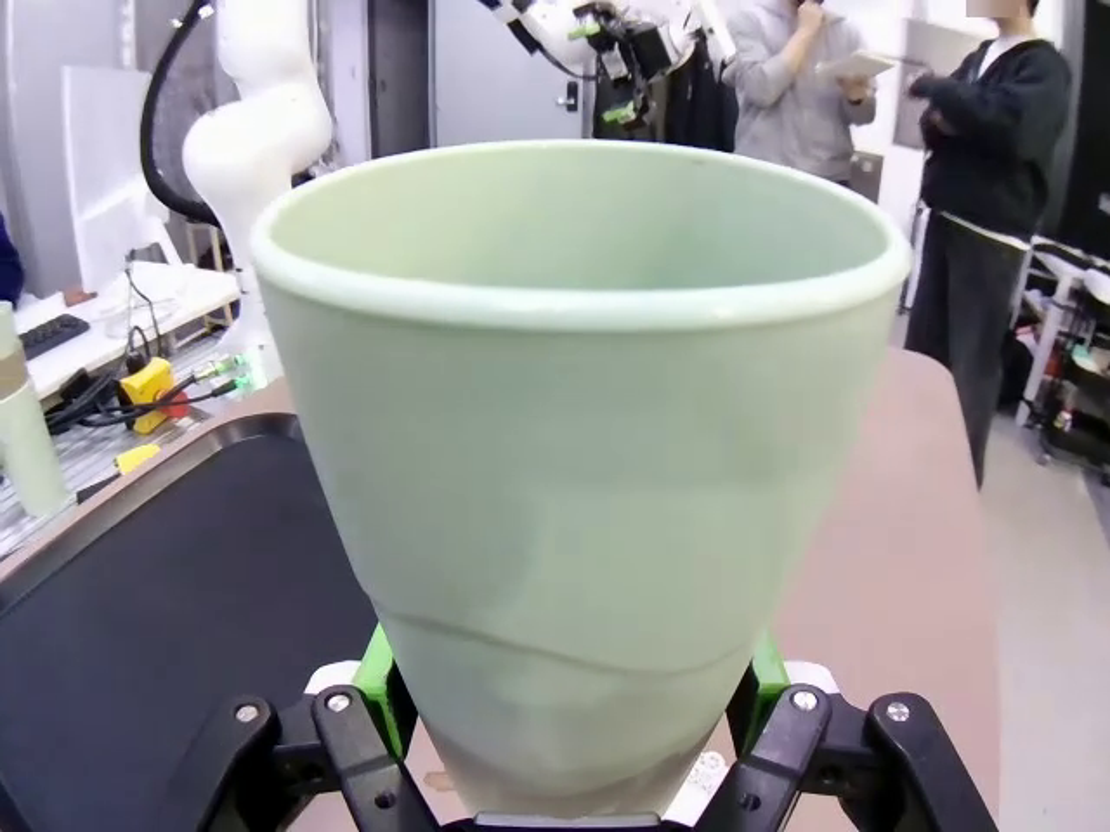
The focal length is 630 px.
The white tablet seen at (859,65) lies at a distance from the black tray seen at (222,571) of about 67.5 inches.
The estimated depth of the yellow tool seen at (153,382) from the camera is 28.1 inches.
